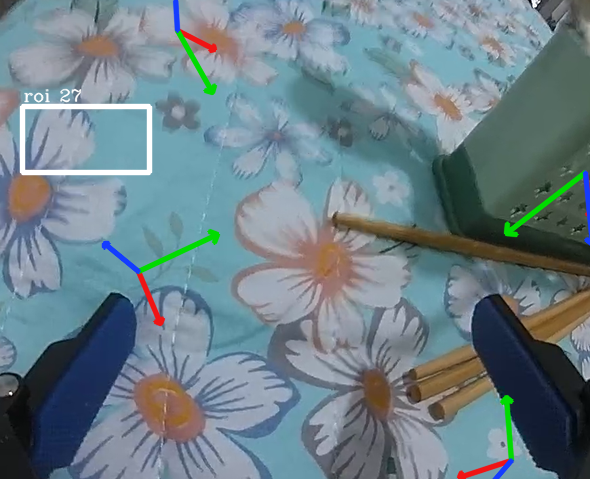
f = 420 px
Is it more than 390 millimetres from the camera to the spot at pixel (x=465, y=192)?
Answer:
no
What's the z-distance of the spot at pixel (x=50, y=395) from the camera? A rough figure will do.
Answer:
approximately 67 millimetres
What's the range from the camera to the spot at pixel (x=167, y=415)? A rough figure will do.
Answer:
approximately 103 millimetres
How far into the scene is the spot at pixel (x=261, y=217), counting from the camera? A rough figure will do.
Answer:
approximately 148 millimetres
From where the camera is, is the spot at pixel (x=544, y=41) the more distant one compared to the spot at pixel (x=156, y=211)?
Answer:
yes
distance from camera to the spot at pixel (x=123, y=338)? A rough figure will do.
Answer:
approximately 102 millimetres
